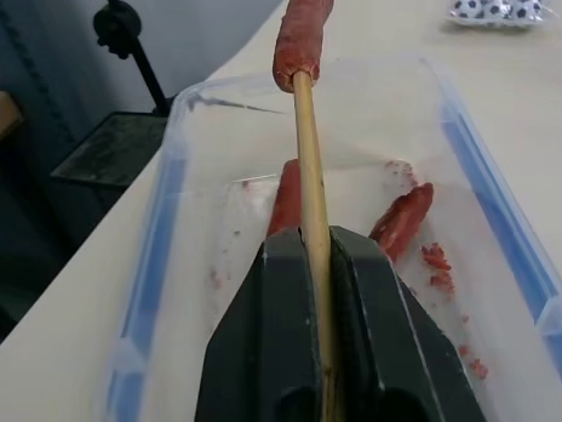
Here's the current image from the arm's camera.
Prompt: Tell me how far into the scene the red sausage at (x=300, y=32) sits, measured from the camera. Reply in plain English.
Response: From the viewpoint of this photo, the red sausage at (x=300, y=32) is 14.7cm away.

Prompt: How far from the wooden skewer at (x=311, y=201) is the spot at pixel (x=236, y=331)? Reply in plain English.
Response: The spot at pixel (x=236, y=331) and the wooden skewer at (x=311, y=201) sit about 3.6cm from each other.

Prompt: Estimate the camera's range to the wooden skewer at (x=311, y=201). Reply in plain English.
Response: The z-distance from the camera to the wooden skewer at (x=311, y=201) is 9.6cm.

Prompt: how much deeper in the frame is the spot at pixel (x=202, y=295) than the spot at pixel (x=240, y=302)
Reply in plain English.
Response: The difference in camera distance, the spot at pixel (x=202, y=295) minus the spot at pixel (x=240, y=302), is 17.3cm.

